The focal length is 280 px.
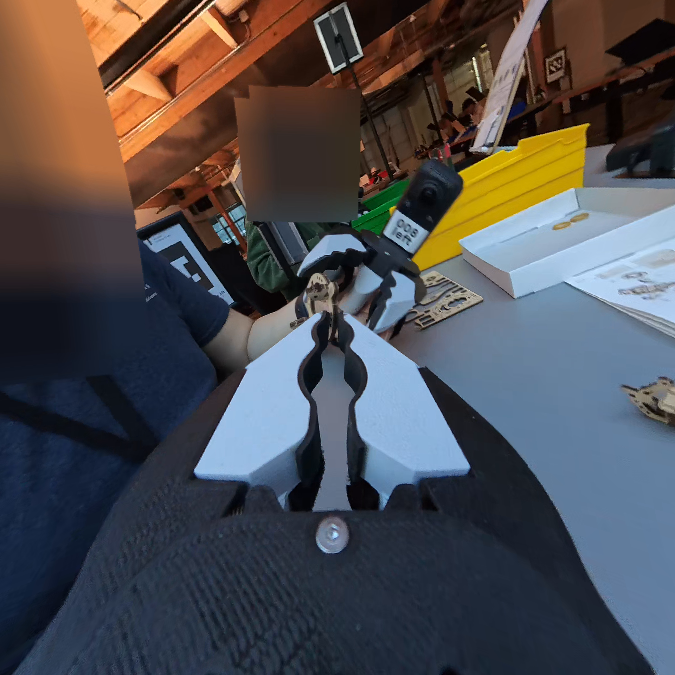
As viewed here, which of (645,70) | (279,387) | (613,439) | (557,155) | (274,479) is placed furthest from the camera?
(645,70)

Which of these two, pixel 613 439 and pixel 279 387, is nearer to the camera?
pixel 279 387

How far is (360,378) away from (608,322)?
24.9 cm

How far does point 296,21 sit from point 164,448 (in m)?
5.614

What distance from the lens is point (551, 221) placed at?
428 millimetres

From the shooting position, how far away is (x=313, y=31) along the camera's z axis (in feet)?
12.507

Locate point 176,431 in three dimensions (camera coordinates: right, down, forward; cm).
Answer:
(-4.2, 2.4, 7.3)

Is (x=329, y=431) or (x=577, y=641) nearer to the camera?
(x=577, y=641)

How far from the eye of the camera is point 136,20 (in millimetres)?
3147

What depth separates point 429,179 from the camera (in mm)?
248

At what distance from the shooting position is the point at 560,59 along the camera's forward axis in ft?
11.487

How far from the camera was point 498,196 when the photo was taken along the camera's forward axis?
44.0cm

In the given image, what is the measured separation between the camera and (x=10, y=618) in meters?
0.172

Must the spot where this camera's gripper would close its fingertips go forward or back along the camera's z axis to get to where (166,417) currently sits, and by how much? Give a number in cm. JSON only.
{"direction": "forward", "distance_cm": 13.4}

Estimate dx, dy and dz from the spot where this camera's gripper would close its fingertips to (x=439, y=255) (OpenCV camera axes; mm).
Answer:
(181, -131, 345)

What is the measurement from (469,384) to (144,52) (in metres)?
4.578

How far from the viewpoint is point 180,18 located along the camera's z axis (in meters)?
2.799

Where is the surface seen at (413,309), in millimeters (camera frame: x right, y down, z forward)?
(107, -39, 396)

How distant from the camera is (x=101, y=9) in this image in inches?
112.39

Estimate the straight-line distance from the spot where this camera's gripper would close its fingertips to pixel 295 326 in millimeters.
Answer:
39

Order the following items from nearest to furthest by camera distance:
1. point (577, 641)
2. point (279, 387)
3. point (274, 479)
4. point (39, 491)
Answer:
point (577, 641) → point (274, 479) → point (279, 387) → point (39, 491)

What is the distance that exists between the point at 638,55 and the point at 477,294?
2.548m

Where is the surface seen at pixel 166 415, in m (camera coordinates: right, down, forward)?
(-0.174, 0.080, 0.288)

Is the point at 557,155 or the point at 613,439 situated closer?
the point at 613,439

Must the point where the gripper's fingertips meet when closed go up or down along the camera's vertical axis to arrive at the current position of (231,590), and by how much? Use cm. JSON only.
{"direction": "down", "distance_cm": 5.2}

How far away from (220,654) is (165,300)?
0.383 metres

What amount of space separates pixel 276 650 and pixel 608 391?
0.232 m
